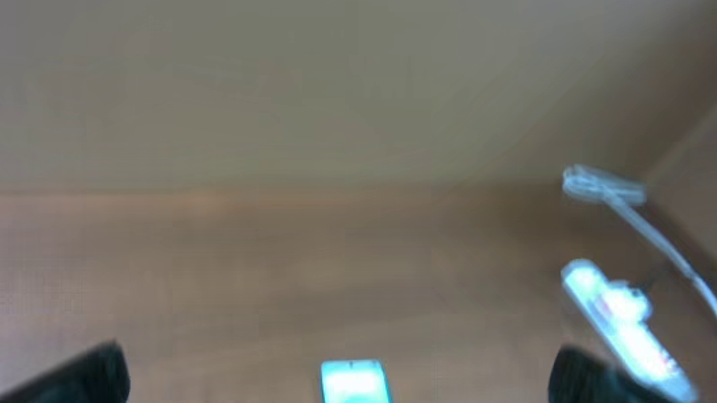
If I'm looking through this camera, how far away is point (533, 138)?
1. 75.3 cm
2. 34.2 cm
1
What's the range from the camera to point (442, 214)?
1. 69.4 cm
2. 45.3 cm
1
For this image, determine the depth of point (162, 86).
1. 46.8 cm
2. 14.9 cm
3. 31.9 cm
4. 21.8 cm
1
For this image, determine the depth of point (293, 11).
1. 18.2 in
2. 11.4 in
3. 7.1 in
1
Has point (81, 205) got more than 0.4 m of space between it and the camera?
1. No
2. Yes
2
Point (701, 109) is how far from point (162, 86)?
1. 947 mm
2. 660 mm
1
